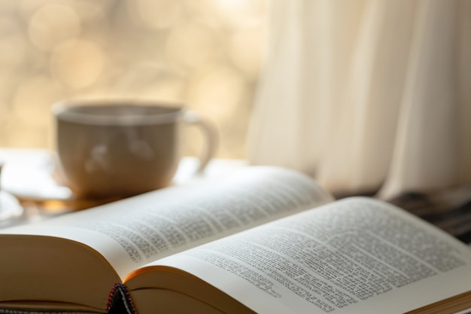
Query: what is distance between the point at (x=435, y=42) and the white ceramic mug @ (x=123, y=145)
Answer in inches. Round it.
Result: roughly 10 inches
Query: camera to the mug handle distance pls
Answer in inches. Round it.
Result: roughly 32 inches
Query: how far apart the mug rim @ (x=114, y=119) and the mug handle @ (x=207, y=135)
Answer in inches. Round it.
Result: roughly 3 inches
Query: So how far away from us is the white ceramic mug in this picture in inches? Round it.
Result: roughly 29 inches
